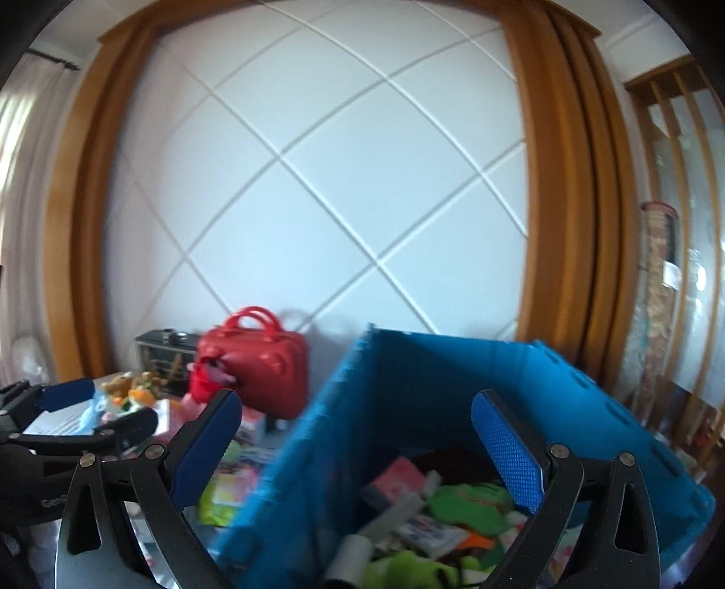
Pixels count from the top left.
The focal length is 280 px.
1. Assess if the crate at [453, 399] is at a larger distance from the camera than point [174, 353].
no
2. Range to point [592, 369]? Tell me briefly.
About 65.1 cm.
3. Distance between the crate at [453, 399] and point [263, 226] please
Tell me briefly.
Around 67.1 cm.
4. Distance of point [455, 283] from the lens? Answer in a sentence.
I'd estimate 76.2 cm.
